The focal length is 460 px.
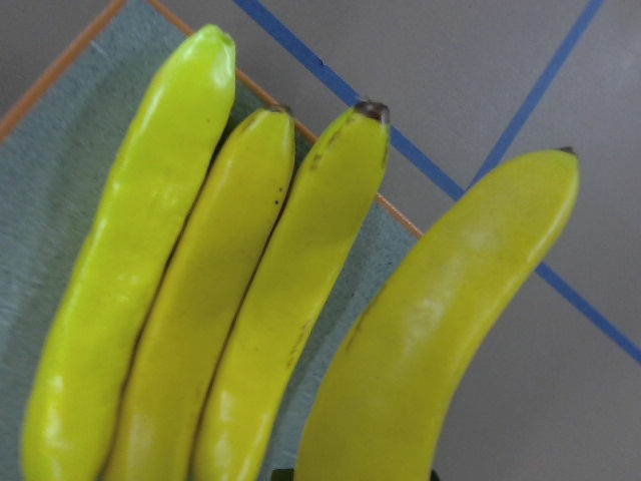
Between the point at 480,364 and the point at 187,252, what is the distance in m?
0.24

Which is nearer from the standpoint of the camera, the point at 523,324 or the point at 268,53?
the point at 268,53

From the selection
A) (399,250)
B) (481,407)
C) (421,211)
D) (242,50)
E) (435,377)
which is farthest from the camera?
(481,407)

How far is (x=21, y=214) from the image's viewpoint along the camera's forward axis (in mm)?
191

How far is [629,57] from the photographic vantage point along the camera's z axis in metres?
0.36

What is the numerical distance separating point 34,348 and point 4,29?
0.15 m

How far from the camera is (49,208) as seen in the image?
19.6cm

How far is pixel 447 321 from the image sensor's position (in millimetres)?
124

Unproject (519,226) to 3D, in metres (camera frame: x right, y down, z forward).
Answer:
(0.056, -0.004, 0.132)

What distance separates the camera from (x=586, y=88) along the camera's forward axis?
0.35 meters

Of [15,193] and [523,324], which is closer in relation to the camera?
[15,193]

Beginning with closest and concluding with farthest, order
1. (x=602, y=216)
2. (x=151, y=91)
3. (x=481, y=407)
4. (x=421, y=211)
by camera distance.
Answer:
(x=151, y=91) → (x=421, y=211) → (x=481, y=407) → (x=602, y=216)

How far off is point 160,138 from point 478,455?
1.038 ft

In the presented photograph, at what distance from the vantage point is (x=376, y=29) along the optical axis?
0.951 ft

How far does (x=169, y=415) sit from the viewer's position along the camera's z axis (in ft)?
0.64

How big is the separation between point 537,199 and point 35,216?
192mm

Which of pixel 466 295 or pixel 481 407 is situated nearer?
pixel 466 295

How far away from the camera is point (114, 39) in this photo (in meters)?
0.18

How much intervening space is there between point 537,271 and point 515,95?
0.13 m

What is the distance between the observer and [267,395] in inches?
8.23

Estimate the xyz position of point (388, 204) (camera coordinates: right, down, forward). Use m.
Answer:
(0.034, -0.019, 0.235)

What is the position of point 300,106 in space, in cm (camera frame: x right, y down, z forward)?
(-1.2, -8.1, 27.9)

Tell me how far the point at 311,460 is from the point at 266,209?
105 millimetres
